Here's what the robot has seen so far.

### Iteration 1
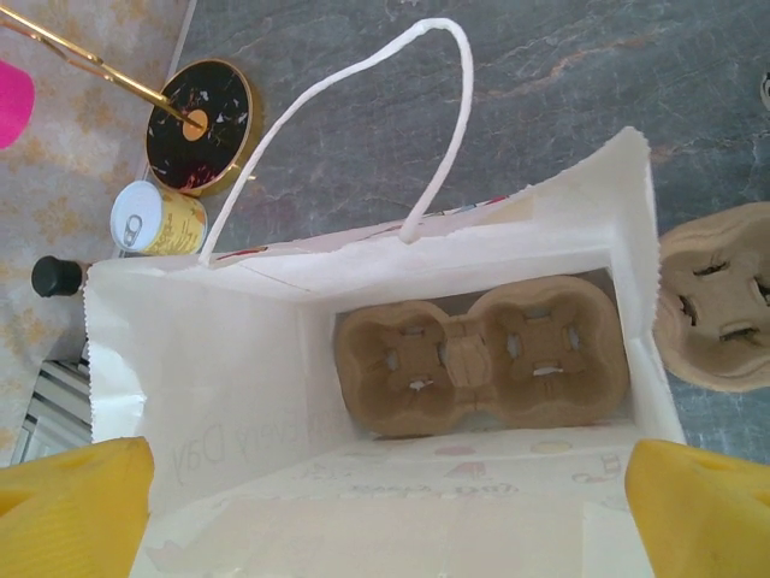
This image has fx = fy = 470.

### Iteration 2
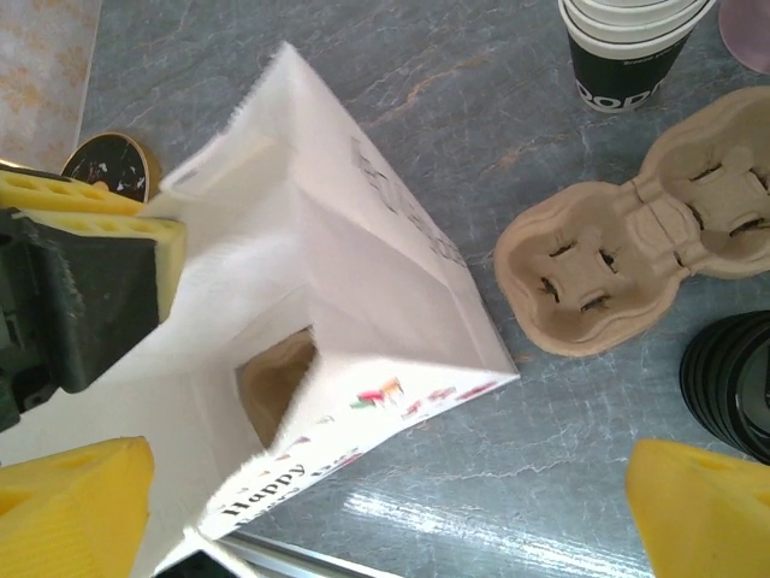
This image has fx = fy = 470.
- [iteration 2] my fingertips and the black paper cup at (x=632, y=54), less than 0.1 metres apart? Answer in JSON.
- {"estimate": false}
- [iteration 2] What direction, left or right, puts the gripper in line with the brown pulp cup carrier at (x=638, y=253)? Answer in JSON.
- {"estimate": "right"}
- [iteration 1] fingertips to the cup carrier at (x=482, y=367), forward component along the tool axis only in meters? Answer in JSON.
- {"estimate_m": 0.214}
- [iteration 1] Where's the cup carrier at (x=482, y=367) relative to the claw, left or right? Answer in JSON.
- {"estimate": "right"}
